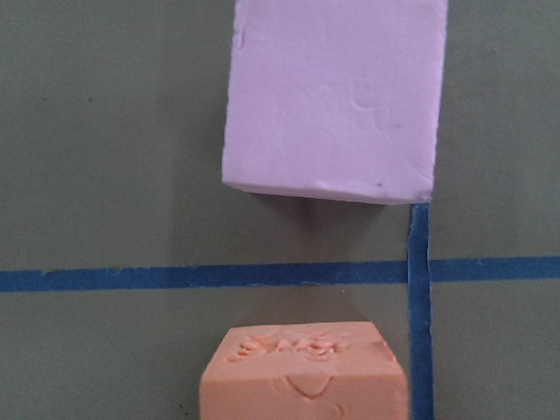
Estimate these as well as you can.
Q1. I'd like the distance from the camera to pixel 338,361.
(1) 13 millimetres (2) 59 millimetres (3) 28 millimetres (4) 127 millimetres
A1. 4

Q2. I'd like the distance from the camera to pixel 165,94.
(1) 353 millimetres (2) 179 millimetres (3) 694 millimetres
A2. 2

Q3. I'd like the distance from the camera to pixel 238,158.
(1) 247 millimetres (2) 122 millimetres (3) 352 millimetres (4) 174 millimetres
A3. 2

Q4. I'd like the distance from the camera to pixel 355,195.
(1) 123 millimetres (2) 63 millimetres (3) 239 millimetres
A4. 1

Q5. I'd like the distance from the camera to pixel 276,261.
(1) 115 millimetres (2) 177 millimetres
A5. 2

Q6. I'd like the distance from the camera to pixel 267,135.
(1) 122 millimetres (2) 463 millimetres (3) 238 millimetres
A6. 1

